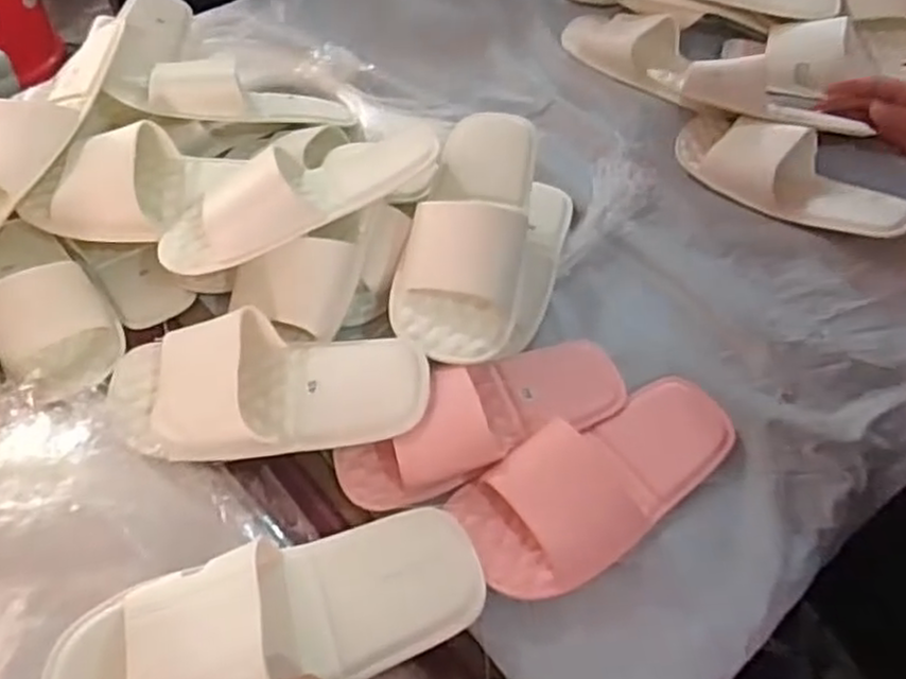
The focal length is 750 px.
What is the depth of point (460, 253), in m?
0.621
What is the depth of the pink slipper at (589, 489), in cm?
53.7
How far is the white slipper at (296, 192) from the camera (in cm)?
66.5
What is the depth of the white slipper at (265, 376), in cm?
58.7
